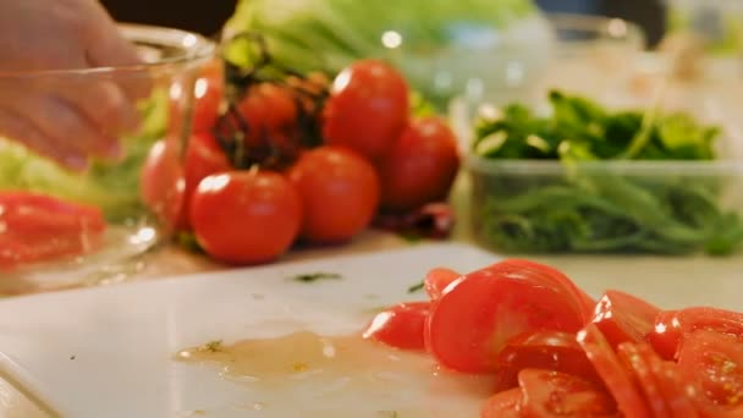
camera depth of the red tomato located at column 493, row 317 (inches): 26.0
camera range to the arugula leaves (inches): 34.3
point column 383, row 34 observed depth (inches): 45.7
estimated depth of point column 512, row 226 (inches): 34.7
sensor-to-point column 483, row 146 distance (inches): 35.9
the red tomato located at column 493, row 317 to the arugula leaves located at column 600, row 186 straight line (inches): 9.0
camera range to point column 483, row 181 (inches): 34.9
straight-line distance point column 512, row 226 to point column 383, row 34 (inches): 12.4
